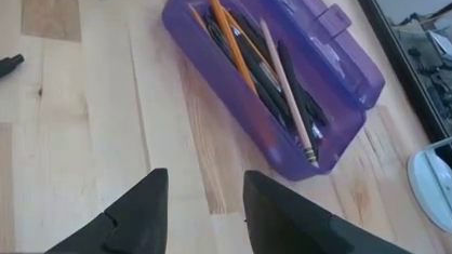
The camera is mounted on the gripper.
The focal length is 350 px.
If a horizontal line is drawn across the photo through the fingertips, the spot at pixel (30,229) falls below it.
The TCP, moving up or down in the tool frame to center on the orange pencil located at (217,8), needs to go 1.6 inches up.
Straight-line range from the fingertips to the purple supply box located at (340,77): 13.1 inches.
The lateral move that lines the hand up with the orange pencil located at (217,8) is 1.2 inches right.
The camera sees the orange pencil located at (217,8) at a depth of 13.3 inches.
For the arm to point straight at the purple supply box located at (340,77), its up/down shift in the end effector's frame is 1.3 inches down.
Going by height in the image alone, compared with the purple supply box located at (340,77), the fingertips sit lower.
